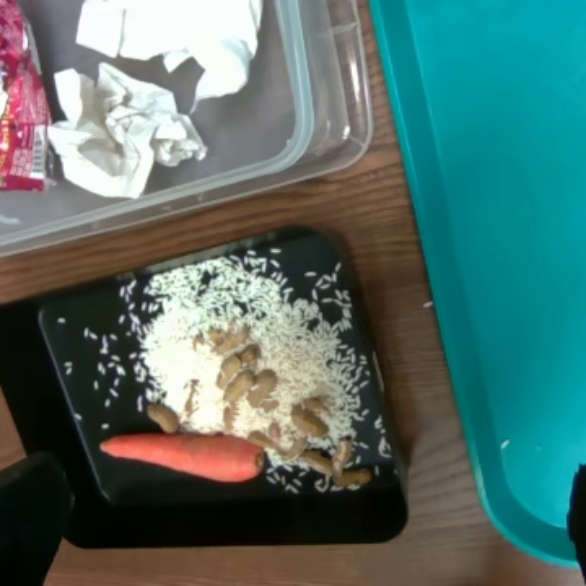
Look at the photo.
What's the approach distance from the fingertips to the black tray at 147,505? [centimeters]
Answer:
22.0 cm.
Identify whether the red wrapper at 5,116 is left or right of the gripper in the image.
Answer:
Left.
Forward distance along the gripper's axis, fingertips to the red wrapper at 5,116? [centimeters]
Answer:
27.4 cm.
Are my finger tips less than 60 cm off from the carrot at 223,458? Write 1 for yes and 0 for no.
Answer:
1
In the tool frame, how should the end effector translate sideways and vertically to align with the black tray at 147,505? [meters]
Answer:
0.133 m left; 0.250 m down.
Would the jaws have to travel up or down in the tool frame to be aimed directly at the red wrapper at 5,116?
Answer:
Up.
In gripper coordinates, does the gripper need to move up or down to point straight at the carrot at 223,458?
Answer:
Down.
